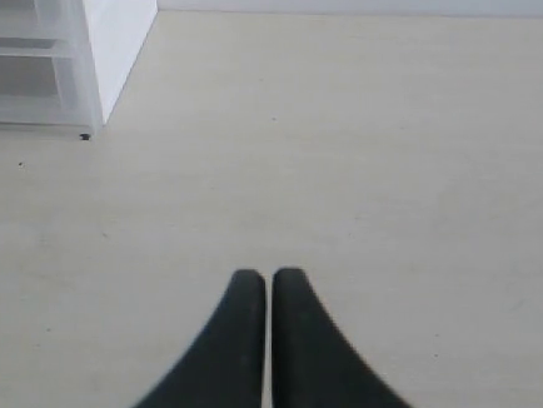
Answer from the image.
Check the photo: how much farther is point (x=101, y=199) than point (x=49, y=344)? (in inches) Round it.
3

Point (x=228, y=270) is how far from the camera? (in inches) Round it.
15

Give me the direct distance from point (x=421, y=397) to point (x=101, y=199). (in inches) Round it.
9

